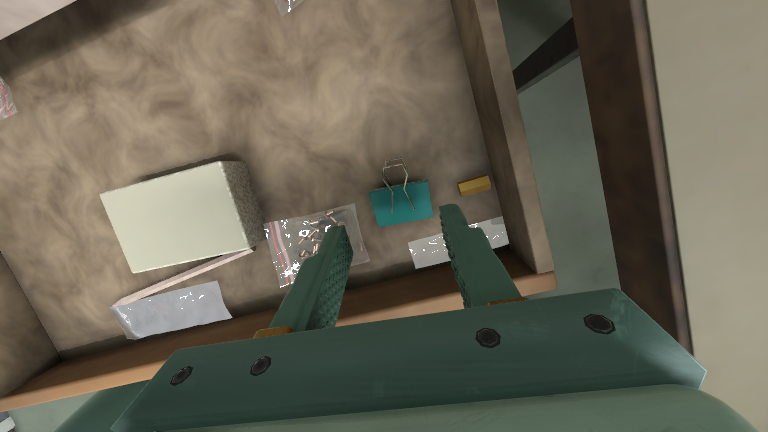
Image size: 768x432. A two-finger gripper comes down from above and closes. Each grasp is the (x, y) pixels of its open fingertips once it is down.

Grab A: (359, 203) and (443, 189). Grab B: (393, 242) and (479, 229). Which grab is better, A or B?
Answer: A

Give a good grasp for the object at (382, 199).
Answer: [[358, 207], [445, 191]]

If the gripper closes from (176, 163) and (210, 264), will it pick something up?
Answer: Yes

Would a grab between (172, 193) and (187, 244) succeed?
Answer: No

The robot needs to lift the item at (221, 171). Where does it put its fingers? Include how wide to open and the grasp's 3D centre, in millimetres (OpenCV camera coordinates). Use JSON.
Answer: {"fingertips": [[179, 160], [217, 264]], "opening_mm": 84, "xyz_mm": [-144, -1, 209]}

